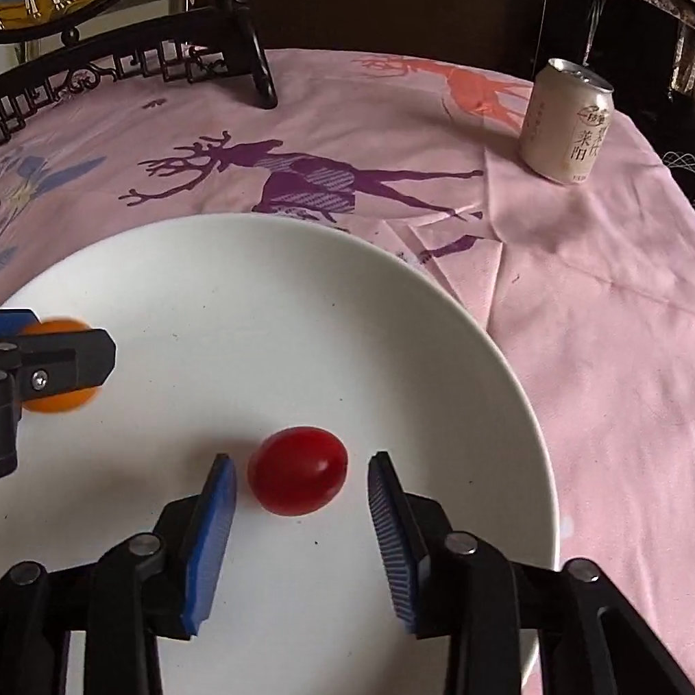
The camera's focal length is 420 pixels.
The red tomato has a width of 33 millimeters.
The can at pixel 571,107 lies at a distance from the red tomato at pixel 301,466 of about 289 millimeters.
